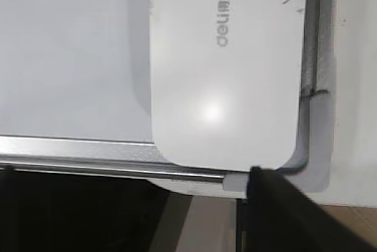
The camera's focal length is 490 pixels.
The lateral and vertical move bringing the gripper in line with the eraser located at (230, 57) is 4.3 centimeters right and 0.6 centimeters up.
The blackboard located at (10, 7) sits 25.4 centimeters from the camera.
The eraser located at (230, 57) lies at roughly 19.8 centimeters from the camera.
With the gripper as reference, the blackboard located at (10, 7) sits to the left.
